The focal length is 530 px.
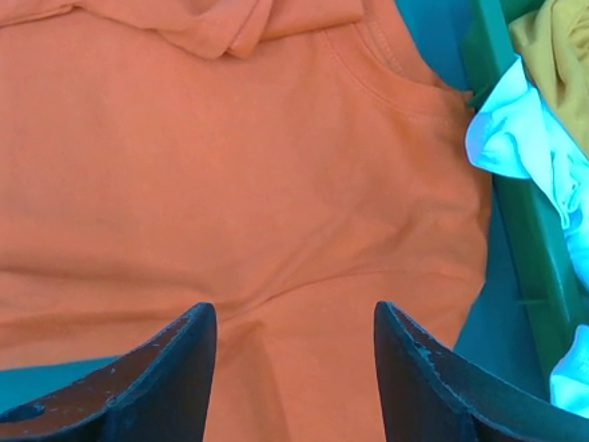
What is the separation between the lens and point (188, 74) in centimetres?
31.7

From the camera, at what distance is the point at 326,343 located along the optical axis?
300mm

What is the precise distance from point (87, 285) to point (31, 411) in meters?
0.230

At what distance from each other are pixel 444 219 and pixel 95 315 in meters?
0.206

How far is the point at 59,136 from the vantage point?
0.306 m

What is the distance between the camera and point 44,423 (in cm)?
6.7

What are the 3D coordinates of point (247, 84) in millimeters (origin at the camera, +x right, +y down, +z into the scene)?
(-28, -82, 319)

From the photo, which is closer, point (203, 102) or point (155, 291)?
point (155, 291)

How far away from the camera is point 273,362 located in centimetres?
29.5

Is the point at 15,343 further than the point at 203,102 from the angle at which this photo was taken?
No

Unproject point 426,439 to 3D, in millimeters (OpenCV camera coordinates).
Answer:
(22, 37, 86)

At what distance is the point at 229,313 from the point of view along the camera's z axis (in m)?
0.294

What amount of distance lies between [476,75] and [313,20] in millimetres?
105

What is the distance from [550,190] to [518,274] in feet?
0.260

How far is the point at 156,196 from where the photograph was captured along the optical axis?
1.001ft

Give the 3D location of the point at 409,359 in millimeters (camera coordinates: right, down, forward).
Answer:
(22, 27, 99)

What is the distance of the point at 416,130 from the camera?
0.320 m

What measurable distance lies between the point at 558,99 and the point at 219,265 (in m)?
0.203

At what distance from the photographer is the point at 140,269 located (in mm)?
296

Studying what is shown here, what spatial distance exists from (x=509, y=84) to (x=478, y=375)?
220 millimetres

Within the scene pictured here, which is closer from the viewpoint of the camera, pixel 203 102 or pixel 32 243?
pixel 32 243
